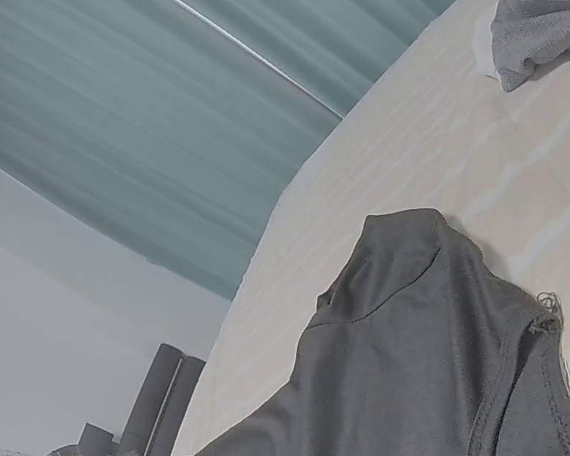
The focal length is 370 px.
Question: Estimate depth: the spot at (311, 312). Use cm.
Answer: It's about 45.6 cm away.

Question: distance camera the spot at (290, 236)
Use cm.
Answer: That's 86.6 cm.

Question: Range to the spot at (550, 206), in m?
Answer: Somewhere near 0.180 m.

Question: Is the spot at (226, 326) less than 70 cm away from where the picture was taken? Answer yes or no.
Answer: no

